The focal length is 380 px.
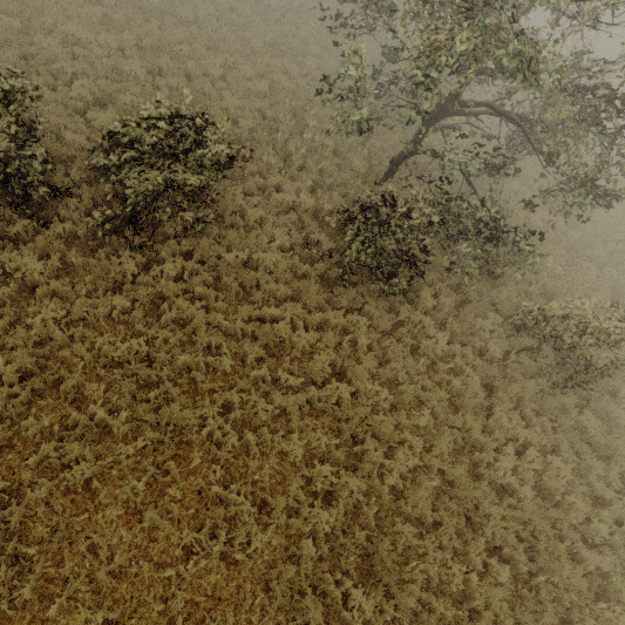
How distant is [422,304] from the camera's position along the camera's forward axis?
33.7 feet

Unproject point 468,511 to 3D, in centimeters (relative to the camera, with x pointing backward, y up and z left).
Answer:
(-783, -392, -306)

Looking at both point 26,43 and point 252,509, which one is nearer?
point 252,509

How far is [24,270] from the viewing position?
649cm

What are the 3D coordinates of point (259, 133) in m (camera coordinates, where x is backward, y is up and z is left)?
(-11.29, 5.58, 1.65)

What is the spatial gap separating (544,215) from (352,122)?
11619 millimetres

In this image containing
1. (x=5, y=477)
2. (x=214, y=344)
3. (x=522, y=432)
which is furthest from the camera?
(x=522, y=432)

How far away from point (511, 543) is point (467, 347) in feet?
14.0

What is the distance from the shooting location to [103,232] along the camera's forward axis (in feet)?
24.1

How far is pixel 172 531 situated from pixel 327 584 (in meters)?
2.58

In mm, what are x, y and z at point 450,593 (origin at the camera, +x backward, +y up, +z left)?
(-6870, -4818, -2357)

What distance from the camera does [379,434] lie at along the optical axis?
7.78 metres

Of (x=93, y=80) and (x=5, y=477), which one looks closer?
(x=5, y=477)

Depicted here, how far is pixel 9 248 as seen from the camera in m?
6.82

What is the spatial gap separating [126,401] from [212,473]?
73.6 inches

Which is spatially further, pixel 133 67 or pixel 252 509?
pixel 133 67

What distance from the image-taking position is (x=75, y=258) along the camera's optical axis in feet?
24.4

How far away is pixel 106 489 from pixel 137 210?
4.72 meters

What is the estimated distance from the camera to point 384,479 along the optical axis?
748 centimetres

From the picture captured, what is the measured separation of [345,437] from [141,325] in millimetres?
4449

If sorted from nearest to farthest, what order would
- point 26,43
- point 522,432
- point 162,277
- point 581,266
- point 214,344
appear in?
1. point 214,344
2. point 162,277
3. point 522,432
4. point 26,43
5. point 581,266

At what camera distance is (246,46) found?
569 inches

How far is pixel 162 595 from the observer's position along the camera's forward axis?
534 centimetres
